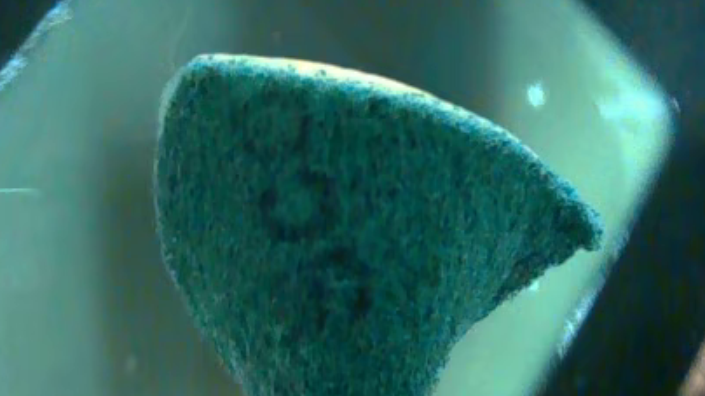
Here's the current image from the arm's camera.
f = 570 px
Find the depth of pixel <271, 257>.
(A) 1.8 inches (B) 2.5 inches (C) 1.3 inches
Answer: (B) 2.5 inches
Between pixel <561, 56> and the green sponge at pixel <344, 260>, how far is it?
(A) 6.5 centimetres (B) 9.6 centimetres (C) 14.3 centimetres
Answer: (C) 14.3 centimetres
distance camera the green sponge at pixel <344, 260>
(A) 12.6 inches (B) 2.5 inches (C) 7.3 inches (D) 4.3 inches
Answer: (B) 2.5 inches
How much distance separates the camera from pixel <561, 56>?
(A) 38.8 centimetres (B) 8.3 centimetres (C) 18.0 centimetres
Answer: (C) 18.0 centimetres
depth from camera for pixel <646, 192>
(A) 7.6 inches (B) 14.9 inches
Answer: (A) 7.6 inches
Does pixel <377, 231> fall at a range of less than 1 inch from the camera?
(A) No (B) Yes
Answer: (A) No
